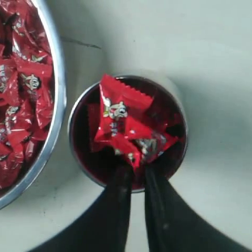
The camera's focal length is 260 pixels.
What's the depth of the top candy near x=119, y=123 in this frame, in cm? Just the number.
12.8
Which lies at a shorter distance from the camera: the spot at x=136, y=106 or the spot at x=202, y=118?
spot at x=136, y=106
Which of the two, the spot at x=222, y=189 or the spot at x=103, y=211, is further from the camera?
spot at x=222, y=189
